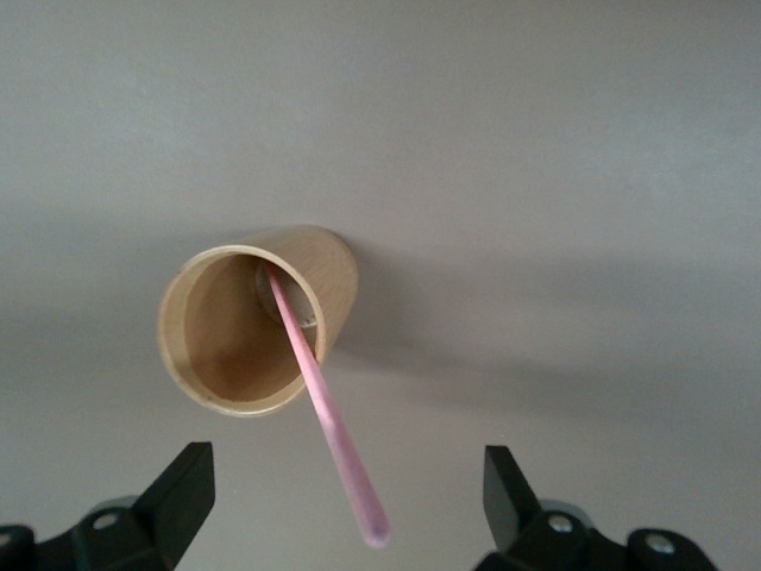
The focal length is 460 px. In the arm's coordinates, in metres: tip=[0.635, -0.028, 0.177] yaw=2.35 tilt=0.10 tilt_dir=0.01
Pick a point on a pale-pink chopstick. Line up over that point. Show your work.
Pale-pink chopstick: pixel (363, 499)
Spot straight below the gripper: (353, 454)
Gap right in the picture ~ 0.006 m
Gap up in the picture ~ -0.004 m
Picture right, in the arm's axes = (cos(yaw), sin(yaw)) = (cos(2.35), sin(2.35)) = (-0.703, 0.711)
Picture up, in the arm's axes = (-sin(yaw), cos(yaw)) = (-0.711, -0.703)
Move = gap right * picture right + gap up * picture up = 0.006 * (-0.703, 0.711) + (-0.004) * (-0.711, -0.703) = (-0.001, 0.007) m
Target = tip + move = (0.635, -0.028) + (-0.001, 0.007) = (0.634, -0.021) m
Distance to move = sqrt((-0.001)**2 + 0.007**2) = 0.007 m
Lined up already (within 0.02 m)? 0.007 < 0.02, so yes
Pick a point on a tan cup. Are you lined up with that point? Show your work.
Tan cup: pixel (222, 339)
Spot straight below the gripper: (353, 454)
Gap right in the picture ~ -0.088 m
Gap up in the picture ~ 0.010 m
Picture right, in the arm's axes = (cos(yaw), sin(yaw)) = (cos(2.35), sin(2.35)) = (-0.703, 0.711)
Picture up, in the arm's axes = (-sin(yaw), cos(yaw)) = (-0.711, -0.703)
Move = gap right * picture right + gap up * picture up = -0.088 * (-0.703, 0.711) + 0.010 * (-0.711, -0.703) = (0.055, -0.070) m
Target = tip + move = (0.635, -0.028) + (0.055, -0.070) = (0.690, -0.098) m
Distance to move = sqrt(0.055**2 + (-0.070)**2) = 0.089 m
Lined up (within 0.02 m)? 0.089 >= 0.02, so no
